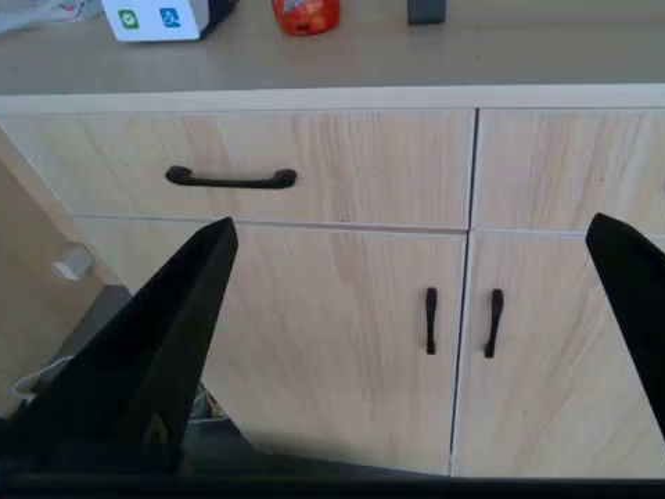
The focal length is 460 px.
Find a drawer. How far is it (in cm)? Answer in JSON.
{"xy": [378, 164], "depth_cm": 38.0}
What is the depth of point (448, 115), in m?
0.35
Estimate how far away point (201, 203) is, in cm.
43.7
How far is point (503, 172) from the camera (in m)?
0.38
